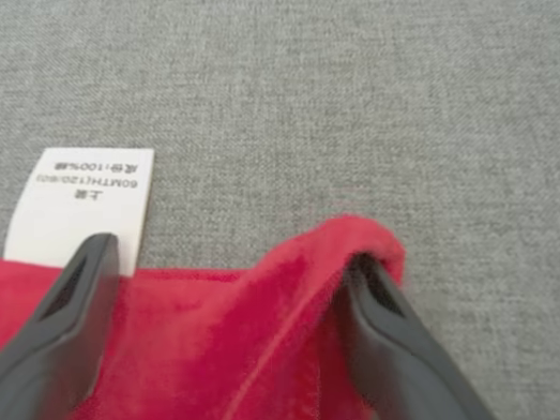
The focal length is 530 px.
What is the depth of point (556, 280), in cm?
10.5
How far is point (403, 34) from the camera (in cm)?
14.4
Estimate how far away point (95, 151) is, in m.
0.127
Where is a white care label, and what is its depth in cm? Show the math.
Position in the image: (79, 205)
Opposite edges: (19, 196), (146, 213)
Size in the image = √((146 − 19)² + (213 − 196)²) = 128 px
Actual size ≈ 3.0 cm
Depth = focal length × actual size / size in the image = 530 × 3.0 / 128 = 12.4 cm
